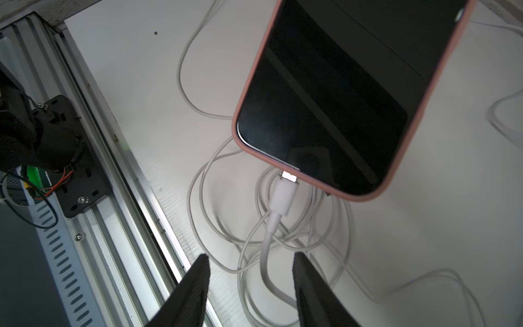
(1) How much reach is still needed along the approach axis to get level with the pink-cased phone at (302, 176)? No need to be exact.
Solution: about 3 cm
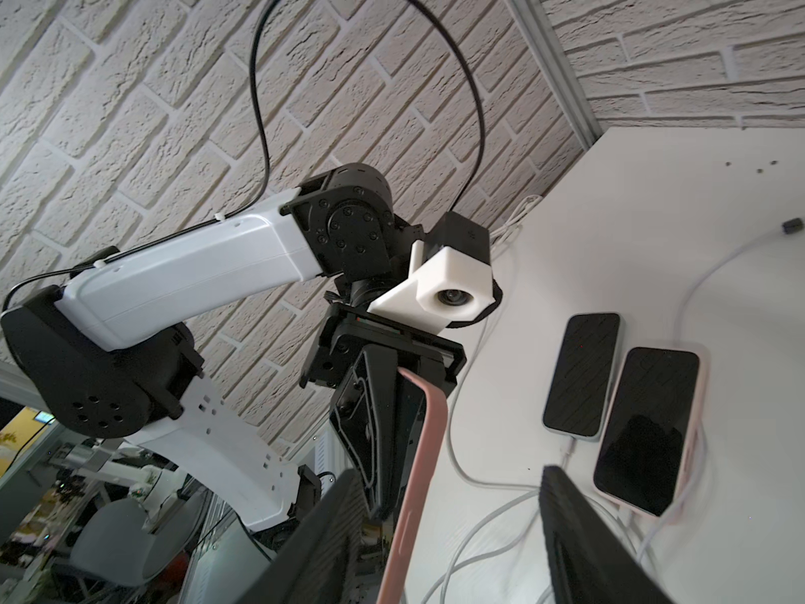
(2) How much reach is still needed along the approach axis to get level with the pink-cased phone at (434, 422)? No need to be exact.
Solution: about 5 cm
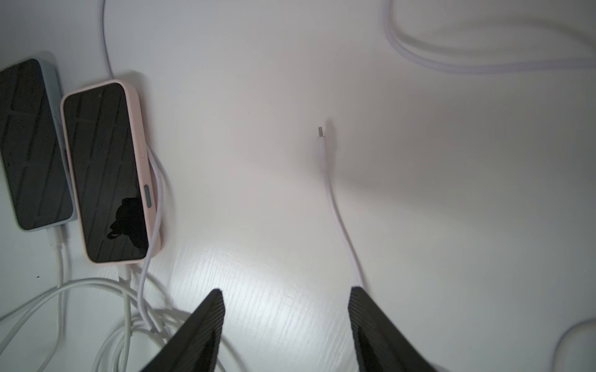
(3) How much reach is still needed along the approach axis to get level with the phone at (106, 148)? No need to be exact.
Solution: about 12 cm
